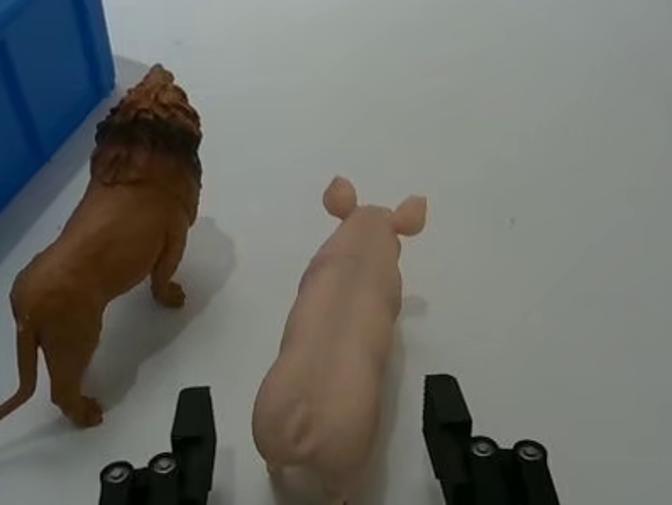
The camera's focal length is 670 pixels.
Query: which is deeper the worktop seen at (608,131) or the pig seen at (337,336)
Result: worktop
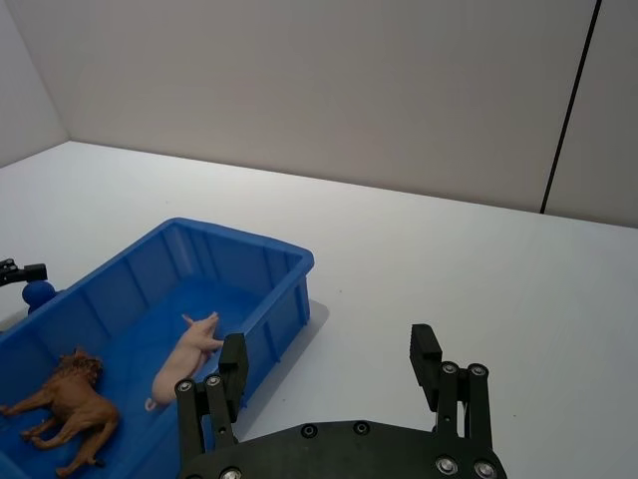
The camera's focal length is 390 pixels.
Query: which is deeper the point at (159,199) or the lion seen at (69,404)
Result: point at (159,199)
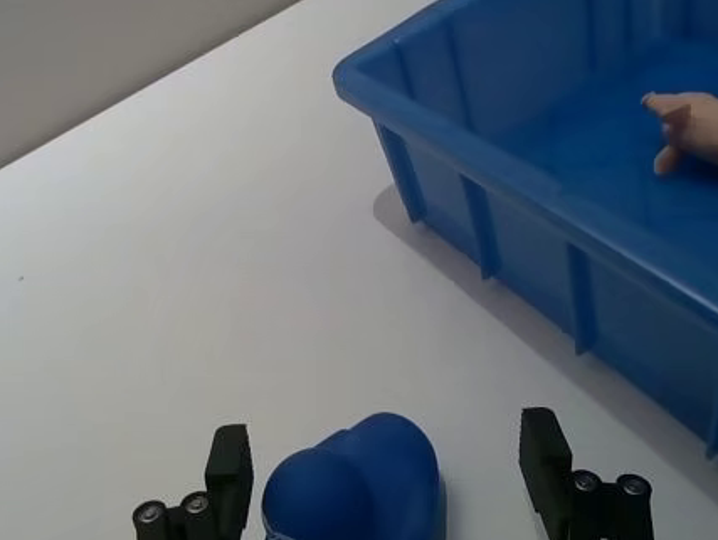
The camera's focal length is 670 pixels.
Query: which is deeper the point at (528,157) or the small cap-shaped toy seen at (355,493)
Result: point at (528,157)
